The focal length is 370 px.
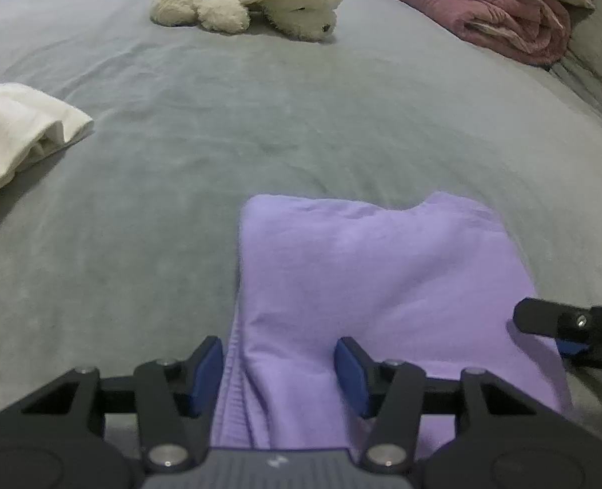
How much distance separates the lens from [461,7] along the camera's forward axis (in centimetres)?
80.3

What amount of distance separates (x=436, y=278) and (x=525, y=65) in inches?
42.70

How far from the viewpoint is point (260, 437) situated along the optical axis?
0.395 feet

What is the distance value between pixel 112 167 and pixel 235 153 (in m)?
0.08

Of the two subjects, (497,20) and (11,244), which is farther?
(497,20)

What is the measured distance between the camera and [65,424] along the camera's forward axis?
0.186 ft

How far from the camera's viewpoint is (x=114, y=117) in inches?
9.76

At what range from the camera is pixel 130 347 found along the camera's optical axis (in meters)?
0.14

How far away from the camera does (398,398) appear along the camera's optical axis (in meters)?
0.08

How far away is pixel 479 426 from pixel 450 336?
4.18 inches

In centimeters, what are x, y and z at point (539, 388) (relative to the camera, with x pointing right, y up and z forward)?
(12.4, -7.2, 15.3)

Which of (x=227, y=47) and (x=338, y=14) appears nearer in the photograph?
(x=227, y=47)

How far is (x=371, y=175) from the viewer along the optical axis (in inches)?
10.67

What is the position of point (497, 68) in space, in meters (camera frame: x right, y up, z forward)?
(0.457, 0.408, 0.710)

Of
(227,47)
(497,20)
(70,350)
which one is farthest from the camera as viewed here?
(497,20)

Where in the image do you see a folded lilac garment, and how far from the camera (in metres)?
[381, 286], 0.170 metres

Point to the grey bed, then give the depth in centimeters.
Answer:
(206, 116), 27.4 centimeters

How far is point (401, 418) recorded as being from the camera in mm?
69

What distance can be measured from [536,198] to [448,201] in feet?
0.52
